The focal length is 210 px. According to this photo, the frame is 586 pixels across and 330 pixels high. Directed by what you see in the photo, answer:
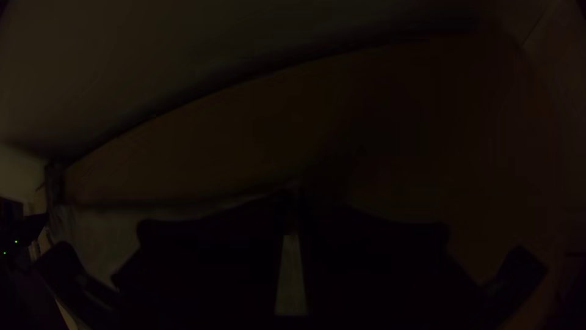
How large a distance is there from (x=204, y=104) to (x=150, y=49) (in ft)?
0.22

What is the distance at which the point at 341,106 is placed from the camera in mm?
129

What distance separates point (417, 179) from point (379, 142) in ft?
0.11

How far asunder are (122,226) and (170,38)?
169 millimetres

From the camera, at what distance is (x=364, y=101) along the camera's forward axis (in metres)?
0.13

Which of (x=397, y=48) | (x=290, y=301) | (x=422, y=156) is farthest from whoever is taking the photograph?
(x=397, y=48)

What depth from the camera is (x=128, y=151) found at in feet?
0.50

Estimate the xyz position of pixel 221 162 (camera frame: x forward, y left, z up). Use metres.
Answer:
(0.132, 0.046, -0.015)

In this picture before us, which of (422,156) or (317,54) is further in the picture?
(317,54)

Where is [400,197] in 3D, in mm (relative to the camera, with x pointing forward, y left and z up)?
(107, -63, -34)

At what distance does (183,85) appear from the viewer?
6.79 inches

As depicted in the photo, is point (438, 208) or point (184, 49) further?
point (184, 49)

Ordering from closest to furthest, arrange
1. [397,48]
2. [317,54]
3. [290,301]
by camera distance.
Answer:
[290,301] → [397,48] → [317,54]

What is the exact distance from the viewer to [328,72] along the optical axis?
0.450 feet

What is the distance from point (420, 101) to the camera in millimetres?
120

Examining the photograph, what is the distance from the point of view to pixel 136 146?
5.99 inches

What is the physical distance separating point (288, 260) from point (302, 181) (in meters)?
0.05

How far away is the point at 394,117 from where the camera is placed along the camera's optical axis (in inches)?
4.76

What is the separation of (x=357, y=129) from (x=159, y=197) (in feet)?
0.49

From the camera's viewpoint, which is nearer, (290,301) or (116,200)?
(290,301)

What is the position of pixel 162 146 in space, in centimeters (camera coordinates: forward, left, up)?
(14.5, 10.4, -0.6)

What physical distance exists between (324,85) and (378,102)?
3.7 cm

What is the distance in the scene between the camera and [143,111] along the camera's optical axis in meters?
0.18
